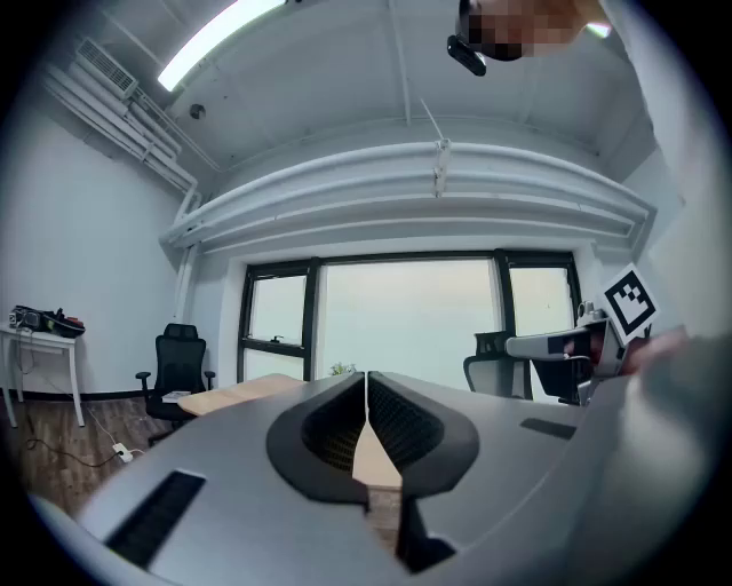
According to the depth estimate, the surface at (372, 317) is 1.48 m from the camera.
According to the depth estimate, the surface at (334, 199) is 1.08 m from the camera.
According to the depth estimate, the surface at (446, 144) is 0.65 m from the camera.
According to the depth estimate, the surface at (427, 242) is 1.24 m from the camera.
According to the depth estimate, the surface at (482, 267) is 1.35 m from the camera.
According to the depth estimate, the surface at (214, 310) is 1.50 m from the camera.
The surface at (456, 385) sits 1.21 m from the camera.
